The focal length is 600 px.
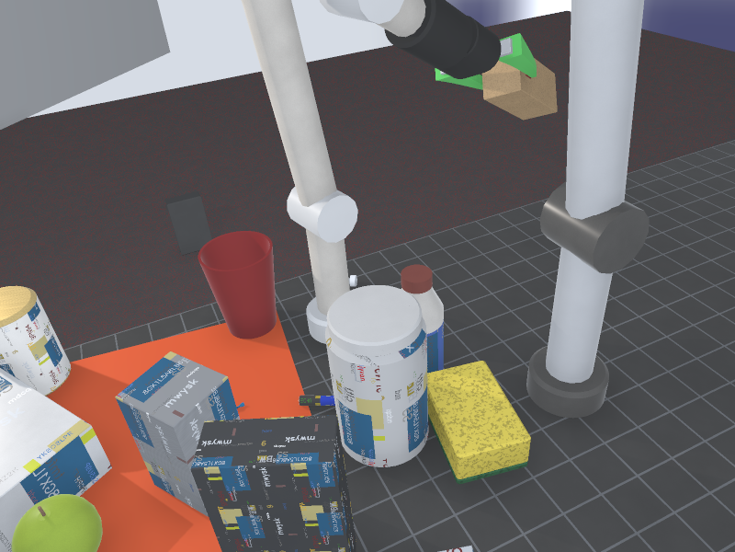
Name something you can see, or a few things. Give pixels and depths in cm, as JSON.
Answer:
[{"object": "sponge", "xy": [475, 422], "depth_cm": 54.0}, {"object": "battery", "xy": [316, 400], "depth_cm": 61.6}, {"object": "box", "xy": [175, 419], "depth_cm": 46.2}]

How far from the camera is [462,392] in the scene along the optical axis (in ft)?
1.87

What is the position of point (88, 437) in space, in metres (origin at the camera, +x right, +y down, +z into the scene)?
(-0.252, 0.146, 0.542)

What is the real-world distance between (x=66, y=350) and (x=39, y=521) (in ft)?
0.99

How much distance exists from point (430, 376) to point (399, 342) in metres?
0.13

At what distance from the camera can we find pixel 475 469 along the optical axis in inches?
20.74

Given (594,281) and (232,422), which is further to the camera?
(594,281)

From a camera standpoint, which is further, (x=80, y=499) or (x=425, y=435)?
(x=425, y=435)

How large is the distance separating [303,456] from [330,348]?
0.13 meters

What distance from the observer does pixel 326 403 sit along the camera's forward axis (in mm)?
615

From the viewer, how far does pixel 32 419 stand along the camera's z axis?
0.55 m

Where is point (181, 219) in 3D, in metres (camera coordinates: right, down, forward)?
(-0.805, -0.244, 2.588)

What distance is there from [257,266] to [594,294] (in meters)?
0.35

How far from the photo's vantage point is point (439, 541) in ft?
1.61

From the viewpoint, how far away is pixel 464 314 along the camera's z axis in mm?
727

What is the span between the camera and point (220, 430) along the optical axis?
40.3cm

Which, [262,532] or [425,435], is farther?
[425,435]

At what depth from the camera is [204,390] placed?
48.6cm
